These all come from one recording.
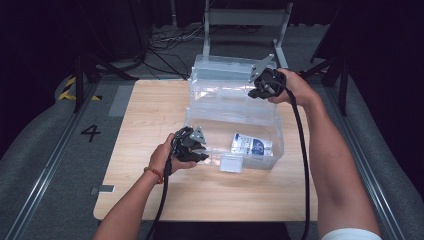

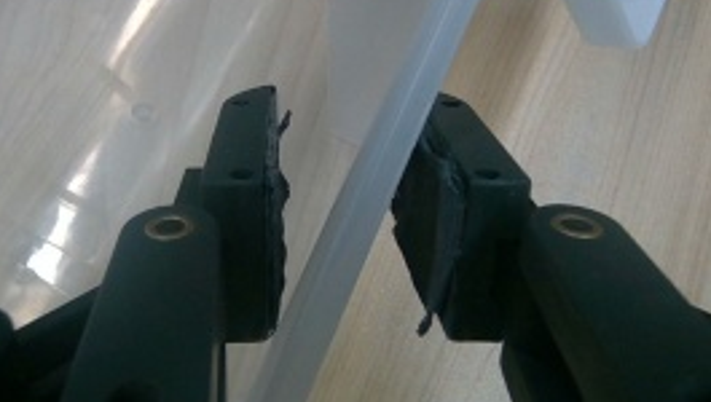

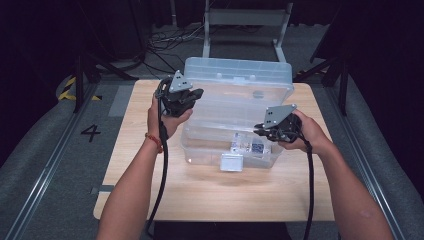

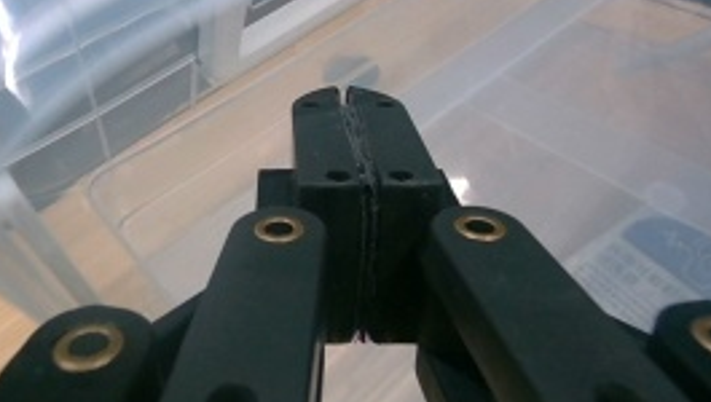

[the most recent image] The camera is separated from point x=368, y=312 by 10cm.
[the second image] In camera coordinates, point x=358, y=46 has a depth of 17cm.
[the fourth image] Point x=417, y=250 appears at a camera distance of 9cm.
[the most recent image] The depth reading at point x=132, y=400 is 6cm.
